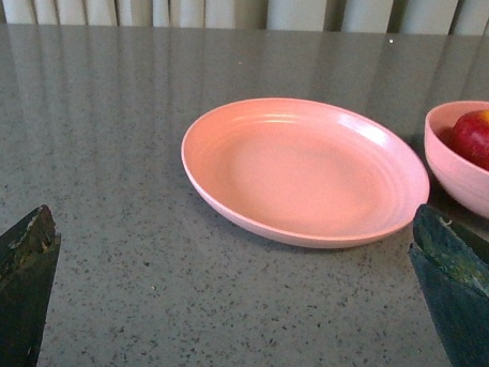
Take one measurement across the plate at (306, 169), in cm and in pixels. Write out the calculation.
Real span: about 18.6 cm
Edges: (181, 149), (427, 198)
Span in the image = sqrt((427 - 181)^2 + (198 - 149)^2) = 251 px
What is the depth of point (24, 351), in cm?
8.4
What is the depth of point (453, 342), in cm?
8.5
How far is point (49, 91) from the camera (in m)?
0.506
